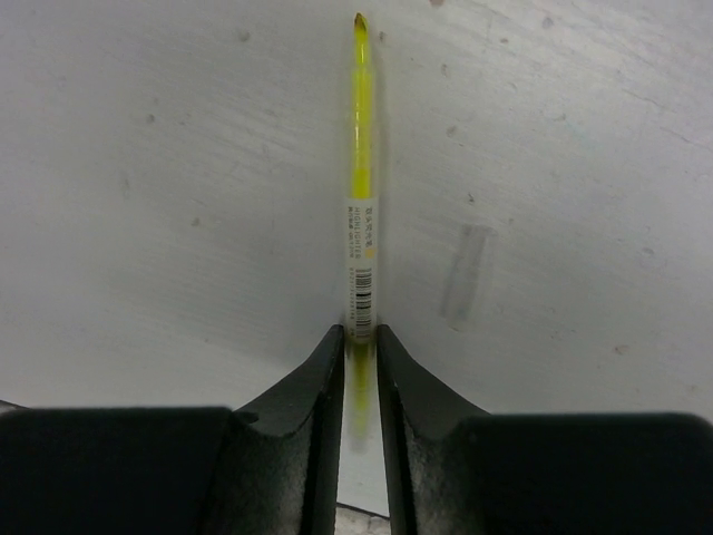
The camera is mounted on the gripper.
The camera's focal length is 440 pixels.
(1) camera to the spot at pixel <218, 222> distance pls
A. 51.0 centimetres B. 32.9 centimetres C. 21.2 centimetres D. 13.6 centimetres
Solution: D
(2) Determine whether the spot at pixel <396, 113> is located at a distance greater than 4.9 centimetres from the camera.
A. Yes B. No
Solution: A
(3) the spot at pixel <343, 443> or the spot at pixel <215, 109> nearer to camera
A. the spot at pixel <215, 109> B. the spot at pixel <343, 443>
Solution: A
